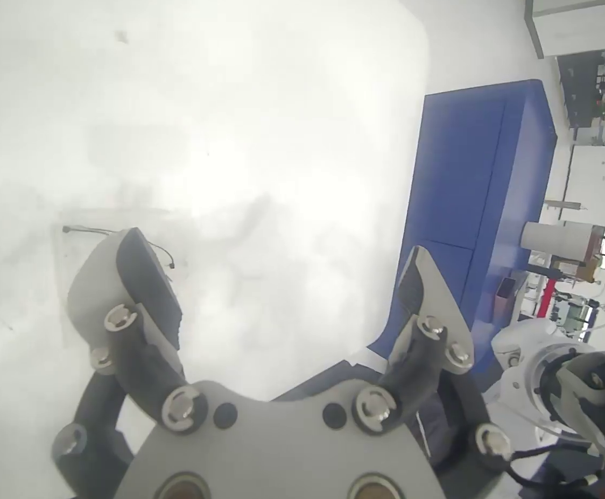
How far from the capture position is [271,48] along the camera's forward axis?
25.0cm

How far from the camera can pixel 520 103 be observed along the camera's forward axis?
0.433 meters

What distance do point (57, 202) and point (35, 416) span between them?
180 millimetres

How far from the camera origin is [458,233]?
1.731 ft

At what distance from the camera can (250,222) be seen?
28.7cm

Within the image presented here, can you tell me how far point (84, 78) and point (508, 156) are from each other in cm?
60.7

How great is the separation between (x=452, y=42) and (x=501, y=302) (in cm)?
208.6

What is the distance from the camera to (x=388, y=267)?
52.1 centimetres

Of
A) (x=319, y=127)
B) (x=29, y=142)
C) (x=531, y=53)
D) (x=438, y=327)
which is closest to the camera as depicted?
(x=438, y=327)

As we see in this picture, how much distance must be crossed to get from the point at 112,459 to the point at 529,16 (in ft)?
15.613

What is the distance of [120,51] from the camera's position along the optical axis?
6.71 inches

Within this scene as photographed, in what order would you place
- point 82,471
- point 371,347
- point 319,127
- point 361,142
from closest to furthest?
point 82,471 → point 319,127 → point 361,142 → point 371,347

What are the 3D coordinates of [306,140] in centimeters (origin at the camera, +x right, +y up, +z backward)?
(0.5, 13.4, -31.2)

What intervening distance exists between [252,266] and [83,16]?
258 mm

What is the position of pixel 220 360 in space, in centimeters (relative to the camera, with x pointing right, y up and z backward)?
(-9.6, -13.2, -30.3)

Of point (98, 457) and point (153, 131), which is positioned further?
point (153, 131)

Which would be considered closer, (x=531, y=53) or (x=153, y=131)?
(x=153, y=131)

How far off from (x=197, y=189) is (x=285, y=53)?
6.97 inches

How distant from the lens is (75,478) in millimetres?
54

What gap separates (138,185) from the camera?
20.4 cm

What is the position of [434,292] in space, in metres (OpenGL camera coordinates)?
(0.049, -0.016, -0.099)

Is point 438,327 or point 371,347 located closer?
point 438,327

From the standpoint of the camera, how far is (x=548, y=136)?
0.627 metres
